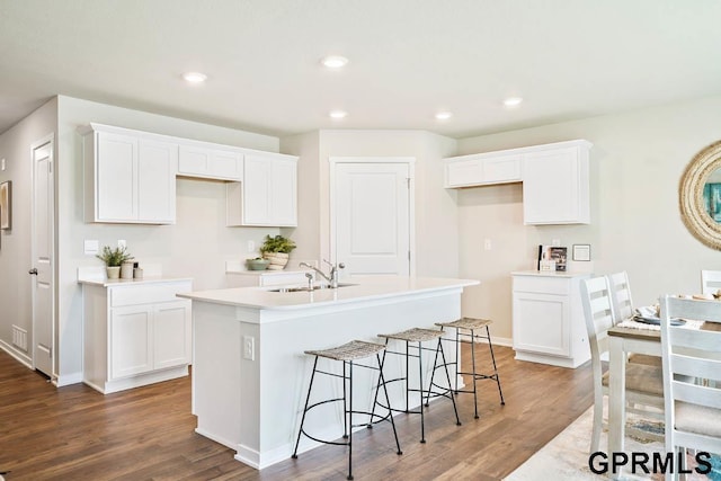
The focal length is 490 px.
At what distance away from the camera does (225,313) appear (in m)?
2.85

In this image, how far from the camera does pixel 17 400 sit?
3752 millimetres

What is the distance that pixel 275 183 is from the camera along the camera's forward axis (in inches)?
217

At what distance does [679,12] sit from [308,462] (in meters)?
3.24

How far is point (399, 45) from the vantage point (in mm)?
3154

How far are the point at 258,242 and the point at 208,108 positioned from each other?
171cm

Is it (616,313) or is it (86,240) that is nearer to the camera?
(616,313)

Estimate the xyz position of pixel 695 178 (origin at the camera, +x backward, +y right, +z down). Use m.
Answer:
(-4.37, 2.99, -0.55)

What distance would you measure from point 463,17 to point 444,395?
2522 millimetres

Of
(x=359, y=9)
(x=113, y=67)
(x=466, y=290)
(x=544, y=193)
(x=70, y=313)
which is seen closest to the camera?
(x=359, y=9)

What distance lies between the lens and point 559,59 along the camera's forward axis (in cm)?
341

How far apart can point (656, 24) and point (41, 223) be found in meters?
5.11

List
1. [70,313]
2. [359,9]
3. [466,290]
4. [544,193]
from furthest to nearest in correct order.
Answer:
1. [466,290]
2. [544,193]
3. [70,313]
4. [359,9]

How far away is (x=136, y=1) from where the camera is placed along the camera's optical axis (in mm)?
2555

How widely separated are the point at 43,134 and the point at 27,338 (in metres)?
2.04

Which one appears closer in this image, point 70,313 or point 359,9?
point 359,9

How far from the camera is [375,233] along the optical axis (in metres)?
5.47

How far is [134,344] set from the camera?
4.02 meters

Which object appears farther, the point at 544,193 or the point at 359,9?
the point at 544,193

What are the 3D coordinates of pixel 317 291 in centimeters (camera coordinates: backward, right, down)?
(-332, -29, 34)

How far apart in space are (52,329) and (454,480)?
369cm

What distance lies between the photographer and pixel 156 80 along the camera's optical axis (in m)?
3.77

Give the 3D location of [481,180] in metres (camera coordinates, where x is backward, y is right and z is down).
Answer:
(-5.45, 1.35, -0.66)
